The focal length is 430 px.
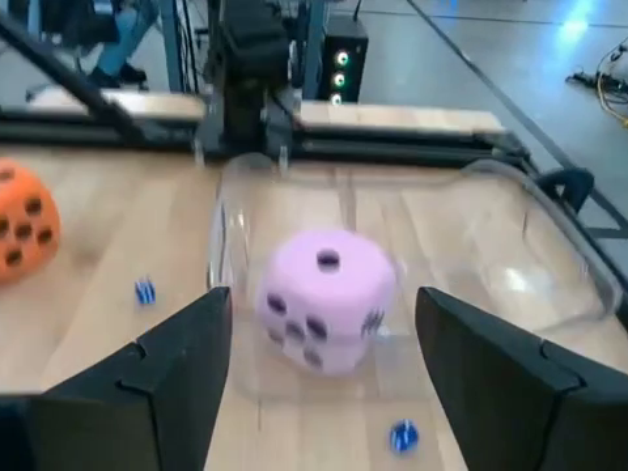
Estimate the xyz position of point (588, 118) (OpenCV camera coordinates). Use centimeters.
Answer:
(176.1, -75.4, 281.9)

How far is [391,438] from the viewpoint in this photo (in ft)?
0.965

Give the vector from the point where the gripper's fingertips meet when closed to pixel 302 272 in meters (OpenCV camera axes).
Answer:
(-0.012, 0.008, 0.184)

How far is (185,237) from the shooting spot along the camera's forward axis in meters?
0.429

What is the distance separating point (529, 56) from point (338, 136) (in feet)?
12.444

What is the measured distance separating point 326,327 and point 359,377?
0.232 feet

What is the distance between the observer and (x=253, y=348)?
33.9cm

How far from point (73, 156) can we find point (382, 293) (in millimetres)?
444

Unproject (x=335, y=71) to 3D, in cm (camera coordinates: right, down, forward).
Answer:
(11.3, -88.2, 228.8)

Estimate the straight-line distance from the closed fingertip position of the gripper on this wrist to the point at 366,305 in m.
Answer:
0.180

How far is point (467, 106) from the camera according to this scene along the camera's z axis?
281.3 cm

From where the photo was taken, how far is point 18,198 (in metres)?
0.343

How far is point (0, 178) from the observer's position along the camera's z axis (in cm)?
34.8

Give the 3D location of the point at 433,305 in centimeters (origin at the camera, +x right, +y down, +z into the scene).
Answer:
(2.7, 1.6, 9.8)

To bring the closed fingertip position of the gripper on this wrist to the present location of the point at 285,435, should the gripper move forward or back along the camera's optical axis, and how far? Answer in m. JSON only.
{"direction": "forward", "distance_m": 0.180}

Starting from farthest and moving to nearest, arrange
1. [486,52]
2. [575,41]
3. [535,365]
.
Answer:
[575,41] > [486,52] > [535,365]

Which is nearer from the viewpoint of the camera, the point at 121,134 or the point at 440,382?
the point at 440,382

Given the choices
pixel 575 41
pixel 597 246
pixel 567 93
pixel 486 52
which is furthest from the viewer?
pixel 575 41

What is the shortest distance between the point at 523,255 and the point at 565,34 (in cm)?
470.0

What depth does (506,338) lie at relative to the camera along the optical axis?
78 mm

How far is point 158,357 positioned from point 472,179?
1.805 feet

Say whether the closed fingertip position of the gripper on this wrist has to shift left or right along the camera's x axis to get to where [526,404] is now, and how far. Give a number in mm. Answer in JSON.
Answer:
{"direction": "right", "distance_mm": 28}

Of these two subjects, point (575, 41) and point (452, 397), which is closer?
point (452, 397)

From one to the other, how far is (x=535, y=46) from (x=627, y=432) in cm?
462.5

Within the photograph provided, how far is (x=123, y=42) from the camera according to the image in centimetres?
210.1

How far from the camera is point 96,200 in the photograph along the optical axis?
1.510 feet

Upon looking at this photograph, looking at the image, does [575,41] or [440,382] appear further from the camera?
[575,41]
